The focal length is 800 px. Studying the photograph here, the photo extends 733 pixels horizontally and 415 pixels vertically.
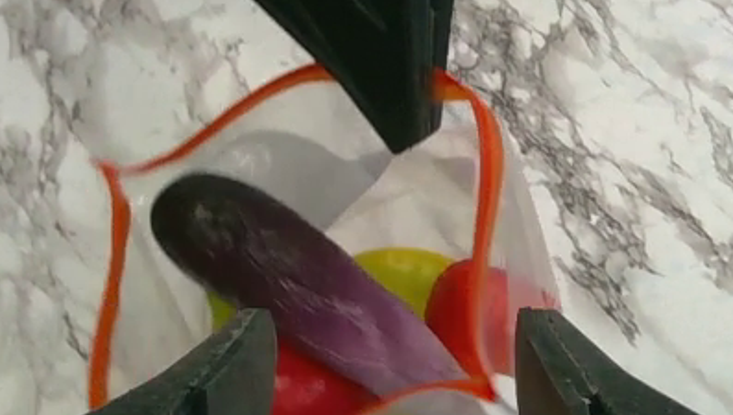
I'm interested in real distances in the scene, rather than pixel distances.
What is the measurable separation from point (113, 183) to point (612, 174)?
1.082ft

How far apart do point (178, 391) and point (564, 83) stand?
0.54 metres

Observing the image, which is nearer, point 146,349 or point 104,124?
point 146,349

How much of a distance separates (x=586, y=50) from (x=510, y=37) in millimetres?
61

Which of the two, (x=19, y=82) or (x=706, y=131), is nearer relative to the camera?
(x=19, y=82)

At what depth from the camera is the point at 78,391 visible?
0.43 m

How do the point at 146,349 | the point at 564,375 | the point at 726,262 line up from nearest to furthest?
the point at 564,375, the point at 146,349, the point at 726,262

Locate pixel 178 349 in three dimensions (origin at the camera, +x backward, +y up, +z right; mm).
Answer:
(-452, -79, -103)

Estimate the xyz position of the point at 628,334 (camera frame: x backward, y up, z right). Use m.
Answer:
(-0.486, -0.080, 0.164)

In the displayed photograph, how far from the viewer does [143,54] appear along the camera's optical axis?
562 mm

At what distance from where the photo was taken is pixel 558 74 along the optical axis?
23.57 inches

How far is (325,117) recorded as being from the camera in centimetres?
28.2

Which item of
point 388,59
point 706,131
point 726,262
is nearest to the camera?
point 388,59

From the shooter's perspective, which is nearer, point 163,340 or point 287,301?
point 287,301

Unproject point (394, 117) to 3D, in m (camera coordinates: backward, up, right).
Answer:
(-0.239, 0.027, 0.009)

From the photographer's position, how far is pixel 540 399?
117 mm

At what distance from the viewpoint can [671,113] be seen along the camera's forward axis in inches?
23.28

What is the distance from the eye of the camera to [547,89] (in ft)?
1.93

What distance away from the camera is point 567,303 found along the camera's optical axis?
0.49 m

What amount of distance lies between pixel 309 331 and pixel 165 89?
35.3 cm

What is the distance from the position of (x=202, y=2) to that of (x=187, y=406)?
535mm

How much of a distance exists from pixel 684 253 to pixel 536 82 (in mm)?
167

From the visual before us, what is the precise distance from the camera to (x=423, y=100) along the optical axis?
0.23 m
